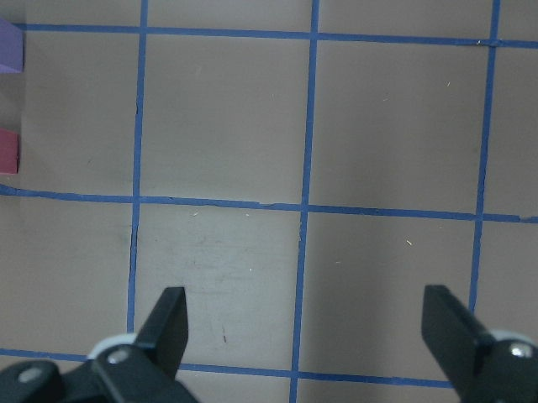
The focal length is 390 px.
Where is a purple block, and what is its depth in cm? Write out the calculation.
Location: (10, 34)
Edge pixels: (11, 24), (11, 72)
Size in the image = 72 − 24 = 48 px
True size ≈ 6.4 cm
Depth = focal length × true size ÷ size in the image = 390 × 6.4 ÷ 48 = 52.0 cm
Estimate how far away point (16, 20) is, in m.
0.56
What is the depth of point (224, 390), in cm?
55.9
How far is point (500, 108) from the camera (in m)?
0.53
